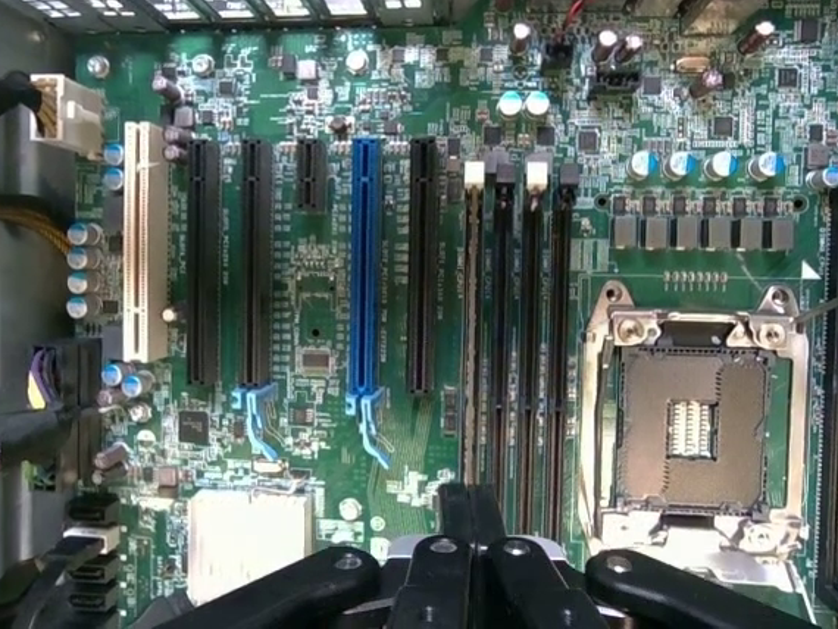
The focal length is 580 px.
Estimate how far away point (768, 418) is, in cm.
20.1
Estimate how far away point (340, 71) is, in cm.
21.3
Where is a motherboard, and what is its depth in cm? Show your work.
Pixel: (387, 265)
Edges: (69, 283), (828, 283)
Apparent size = 828 - 69 = 759 px
Physical size ~ 27.3 cm
Depth = focal length * physical size / apparent size = 580 * 27.3 / 759 = 20.9 cm
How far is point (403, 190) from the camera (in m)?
0.212
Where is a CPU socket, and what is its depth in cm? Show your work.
Pixel: (688, 485)
Edges: (579, 430), (805, 438)
Apparent size = sqrt((805 - 579)**2 + (438 - 430)**2) = 226 px
Physical size ~ 7.8 cm
Depth = focal length * physical size / apparent size = 580 * 7.8 / 226 = 20.0 cm
